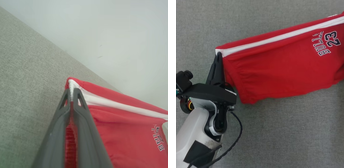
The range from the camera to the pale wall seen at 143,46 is 461 mm.
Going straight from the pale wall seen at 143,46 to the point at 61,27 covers 314 mm.
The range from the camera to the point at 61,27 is 400 mm.
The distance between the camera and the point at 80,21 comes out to 393 mm.
